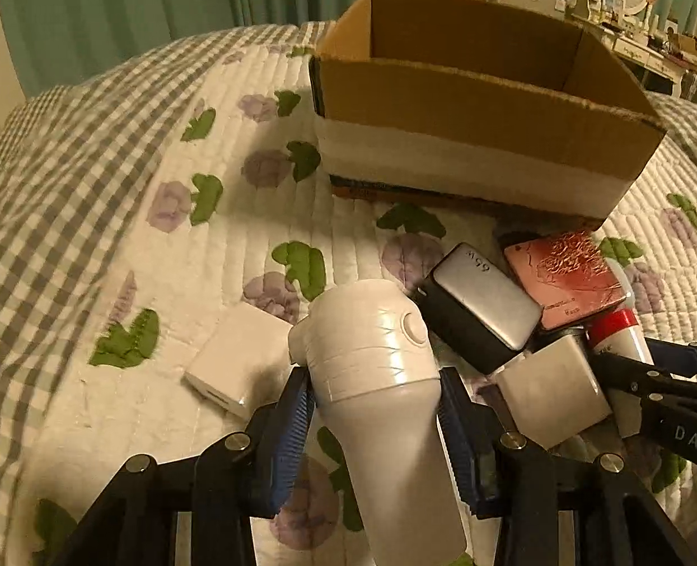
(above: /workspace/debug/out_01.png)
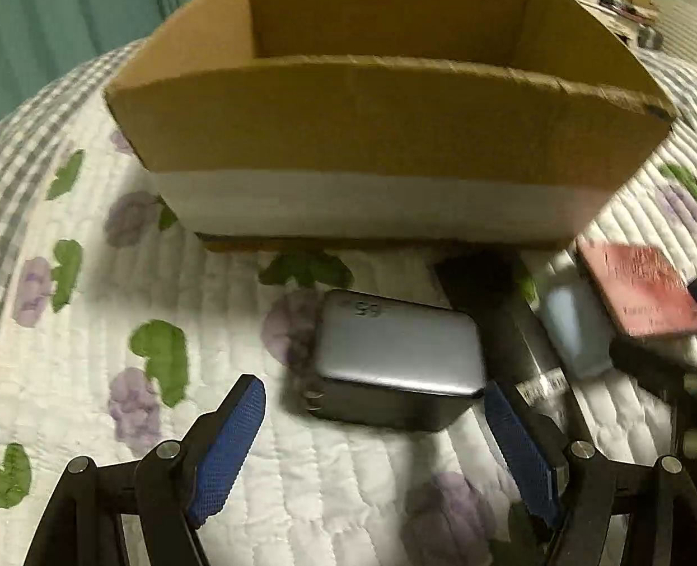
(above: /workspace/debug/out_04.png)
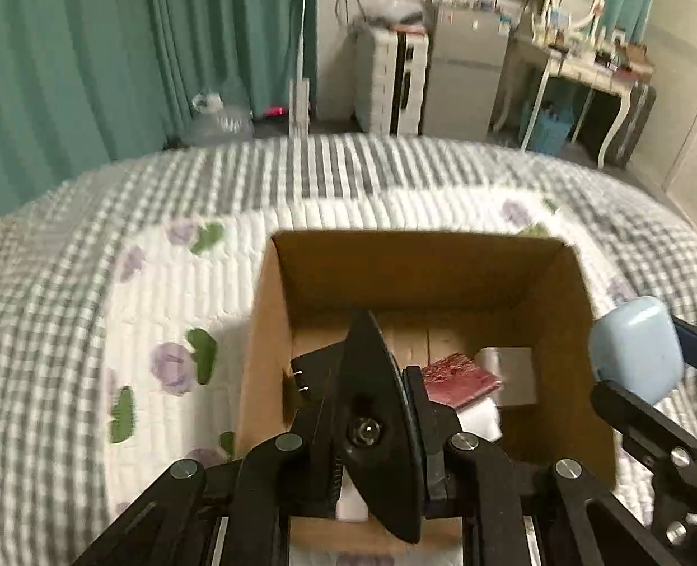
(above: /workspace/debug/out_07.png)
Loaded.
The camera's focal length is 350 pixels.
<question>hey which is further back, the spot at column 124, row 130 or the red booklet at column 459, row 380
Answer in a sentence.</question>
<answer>The spot at column 124, row 130 is farther.</answer>
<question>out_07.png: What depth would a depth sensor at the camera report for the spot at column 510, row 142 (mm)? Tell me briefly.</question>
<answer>Roughly 1810 mm from the viewpoint.</answer>
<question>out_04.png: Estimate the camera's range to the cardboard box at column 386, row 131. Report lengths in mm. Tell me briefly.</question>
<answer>Roughly 97 mm from the viewpoint.</answer>
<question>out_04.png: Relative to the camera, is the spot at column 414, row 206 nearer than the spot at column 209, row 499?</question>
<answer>no</answer>
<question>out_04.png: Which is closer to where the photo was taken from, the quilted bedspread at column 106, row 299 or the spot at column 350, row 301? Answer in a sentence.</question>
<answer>The closer one is the spot at column 350, row 301.</answer>
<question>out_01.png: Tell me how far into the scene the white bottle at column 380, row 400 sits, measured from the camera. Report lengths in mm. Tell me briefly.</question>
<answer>Looks like 90 mm.</answer>
